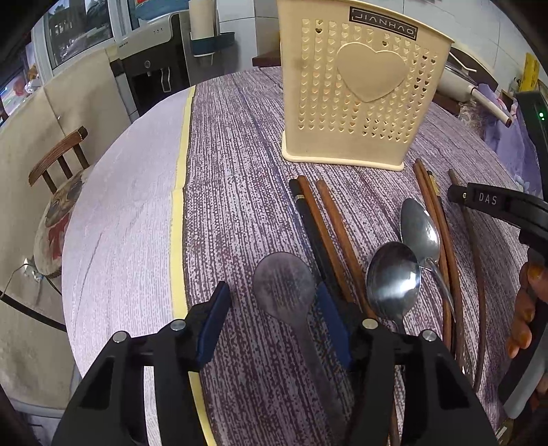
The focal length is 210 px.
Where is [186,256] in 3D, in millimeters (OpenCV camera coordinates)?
(-62, 18, 139)

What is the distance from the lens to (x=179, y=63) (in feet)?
1.568

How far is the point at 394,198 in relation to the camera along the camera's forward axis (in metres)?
0.166

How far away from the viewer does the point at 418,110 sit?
12.9cm

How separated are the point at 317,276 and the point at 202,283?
75 millimetres

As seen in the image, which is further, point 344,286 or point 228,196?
point 228,196

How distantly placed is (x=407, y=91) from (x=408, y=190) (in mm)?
96

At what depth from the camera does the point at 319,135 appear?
0.170 m

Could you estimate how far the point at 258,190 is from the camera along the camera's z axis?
0.173 meters

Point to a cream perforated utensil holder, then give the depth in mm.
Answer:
(356, 93), 128 mm

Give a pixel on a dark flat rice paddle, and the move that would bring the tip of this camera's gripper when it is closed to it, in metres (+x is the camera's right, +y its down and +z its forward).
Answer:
(283, 284), offset (0.006, -0.001, -0.003)

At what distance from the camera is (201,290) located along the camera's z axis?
0.415ft

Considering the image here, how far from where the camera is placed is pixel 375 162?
18.7 centimetres

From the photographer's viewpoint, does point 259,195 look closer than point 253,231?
No

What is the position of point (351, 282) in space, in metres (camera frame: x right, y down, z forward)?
(0.050, 0.033, 0.127)

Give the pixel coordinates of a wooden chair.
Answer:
(58, 157)

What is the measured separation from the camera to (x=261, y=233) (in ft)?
0.490

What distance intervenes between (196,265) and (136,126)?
1.023 ft

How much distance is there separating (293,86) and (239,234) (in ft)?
0.392

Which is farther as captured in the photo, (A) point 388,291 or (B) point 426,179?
(B) point 426,179
